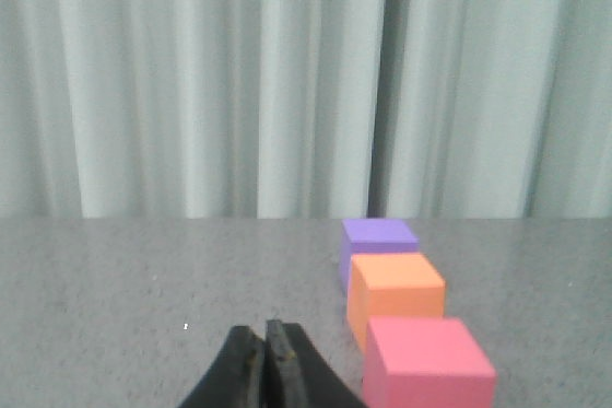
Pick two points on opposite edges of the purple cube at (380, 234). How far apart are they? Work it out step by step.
True size ≈ 7.2 cm
Edge pixels: (340, 259), (404, 221)
Size in the image = √((404 - 340)² + (259 - 221)²) = 74 px
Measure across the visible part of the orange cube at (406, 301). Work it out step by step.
True size ≈ 7.9 cm
Edge pixels: (347, 303), (443, 301)
Size in the image = √((443 - 347)² + (303 - 301)²) = 96 px
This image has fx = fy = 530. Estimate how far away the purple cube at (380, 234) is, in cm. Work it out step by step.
Distance from the camera = focal length · true size / size in the image = 530 · 7.2 / 74 = 51.6 cm
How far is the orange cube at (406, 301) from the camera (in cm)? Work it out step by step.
Distance from the camera = focal length · true size / size in the image = 530 · 7.9 / 96 = 43.6 cm
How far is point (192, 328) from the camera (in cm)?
45.0
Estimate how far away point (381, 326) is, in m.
0.341
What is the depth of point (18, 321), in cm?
45.9
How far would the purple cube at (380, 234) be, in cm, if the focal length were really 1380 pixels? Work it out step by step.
Distance from the camera = focal length · true size / size in the image = 1380 · 7.2 / 74 = 134.3 cm
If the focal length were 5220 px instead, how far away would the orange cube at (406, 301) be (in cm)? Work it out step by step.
Distance from the camera = focal length · true size / size in the image = 5220 · 7.9 / 96 = 429.6 cm
